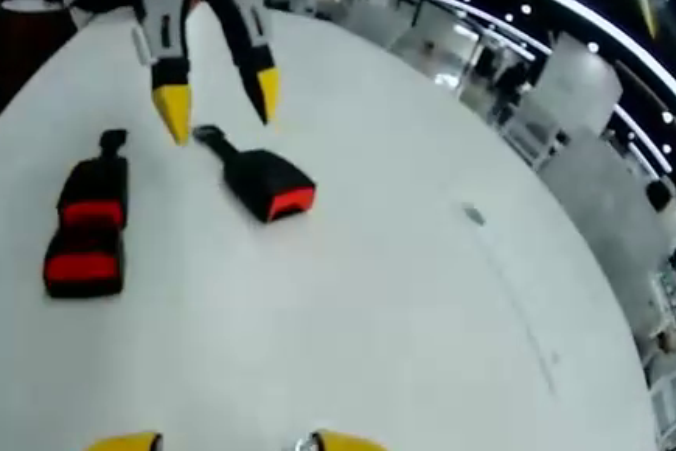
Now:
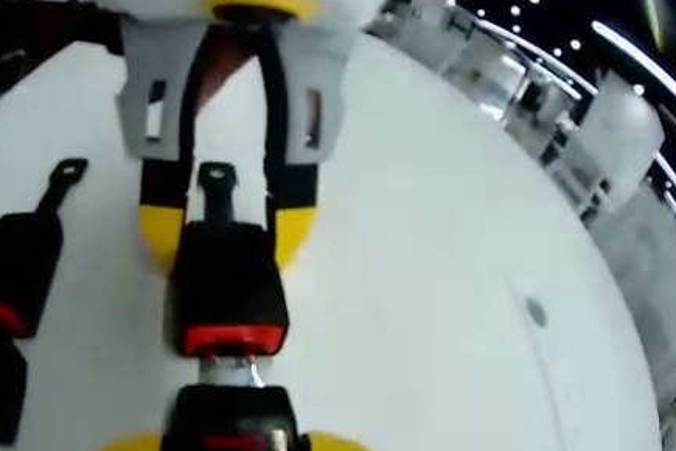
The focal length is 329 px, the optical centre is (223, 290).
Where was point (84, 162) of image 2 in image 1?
[122, 130]
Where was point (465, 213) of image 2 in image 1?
[406, 151]
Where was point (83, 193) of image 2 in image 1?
[129, 149]
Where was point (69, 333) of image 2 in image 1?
[149, 225]
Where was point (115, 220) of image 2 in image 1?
[160, 162]
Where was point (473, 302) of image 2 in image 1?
[416, 203]
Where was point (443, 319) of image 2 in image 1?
[394, 211]
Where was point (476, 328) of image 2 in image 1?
[420, 218]
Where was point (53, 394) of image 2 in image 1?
[147, 260]
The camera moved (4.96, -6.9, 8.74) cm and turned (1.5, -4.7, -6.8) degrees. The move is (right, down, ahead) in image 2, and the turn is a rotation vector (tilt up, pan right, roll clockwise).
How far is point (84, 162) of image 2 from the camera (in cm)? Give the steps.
Same point in image 1: (122, 130)
Lens distortion: too large to triangulate
Depth ~ 23.0 cm
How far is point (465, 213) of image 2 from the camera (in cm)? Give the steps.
Same point in image 1: (406, 151)
Lens distortion: too large to triangulate
Depth ~ 27.2 cm
